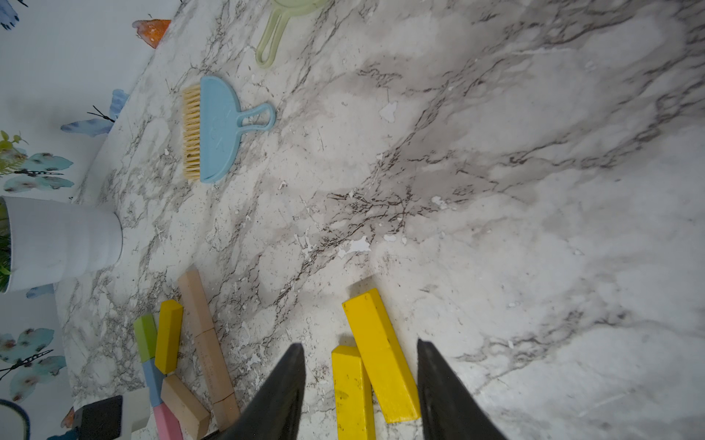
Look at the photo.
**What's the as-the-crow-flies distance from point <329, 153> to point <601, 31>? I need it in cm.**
Approx. 19.3 cm.

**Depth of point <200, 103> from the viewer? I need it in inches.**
Approx. 12.0 in.

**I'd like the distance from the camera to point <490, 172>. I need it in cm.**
Approx. 17.0 cm.

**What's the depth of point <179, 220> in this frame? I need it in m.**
Approx. 0.347 m.

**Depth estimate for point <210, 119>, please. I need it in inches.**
Approx. 11.8 in.

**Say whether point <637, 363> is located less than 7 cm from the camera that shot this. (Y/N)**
N.

